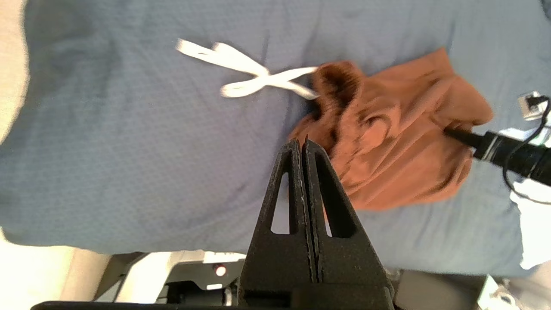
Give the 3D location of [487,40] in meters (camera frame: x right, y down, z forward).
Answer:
(0.482, -0.267, 0.625)

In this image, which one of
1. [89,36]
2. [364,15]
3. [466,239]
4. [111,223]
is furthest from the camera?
[466,239]

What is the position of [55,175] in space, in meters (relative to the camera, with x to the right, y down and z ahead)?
(-0.203, 0.016, 0.259)

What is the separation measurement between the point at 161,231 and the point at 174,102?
0.15m

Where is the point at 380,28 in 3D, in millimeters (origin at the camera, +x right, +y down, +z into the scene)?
(165, -203, 433)

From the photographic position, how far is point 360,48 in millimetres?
415

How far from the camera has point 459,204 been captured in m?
0.71

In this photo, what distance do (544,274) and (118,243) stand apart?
1.57m

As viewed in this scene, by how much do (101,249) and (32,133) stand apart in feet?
0.46

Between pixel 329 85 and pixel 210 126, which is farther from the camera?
pixel 329 85

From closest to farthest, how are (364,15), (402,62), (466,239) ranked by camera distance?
(364,15) < (402,62) < (466,239)

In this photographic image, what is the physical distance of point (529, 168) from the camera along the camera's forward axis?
376 mm

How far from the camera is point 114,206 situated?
28.4cm

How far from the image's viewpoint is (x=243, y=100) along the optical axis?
0.33 meters

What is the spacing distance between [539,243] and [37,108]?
1.46 meters

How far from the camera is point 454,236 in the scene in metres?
0.73

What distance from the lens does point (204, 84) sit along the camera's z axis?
0.978 feet

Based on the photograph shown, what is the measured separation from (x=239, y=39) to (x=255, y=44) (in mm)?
19

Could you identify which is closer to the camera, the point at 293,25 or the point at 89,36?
the point at 89,36

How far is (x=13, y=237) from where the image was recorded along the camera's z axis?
0.28 metres

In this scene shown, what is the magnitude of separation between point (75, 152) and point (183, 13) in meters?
0.17

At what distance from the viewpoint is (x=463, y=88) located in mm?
451

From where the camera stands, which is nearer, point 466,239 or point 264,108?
point 264,108
